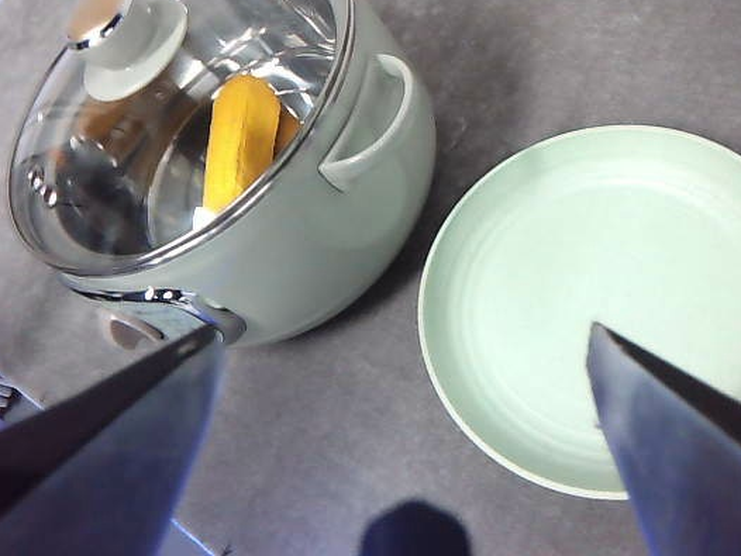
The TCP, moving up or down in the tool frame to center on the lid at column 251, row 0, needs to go 52 millimeters up.
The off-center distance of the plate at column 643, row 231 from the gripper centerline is 132 millimeters right.
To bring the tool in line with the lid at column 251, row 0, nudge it left.
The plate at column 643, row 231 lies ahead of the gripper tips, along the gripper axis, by 210 millimeters.
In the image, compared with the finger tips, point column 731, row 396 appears lower.
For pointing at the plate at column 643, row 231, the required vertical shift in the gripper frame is down.
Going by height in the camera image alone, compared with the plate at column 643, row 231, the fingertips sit lower.
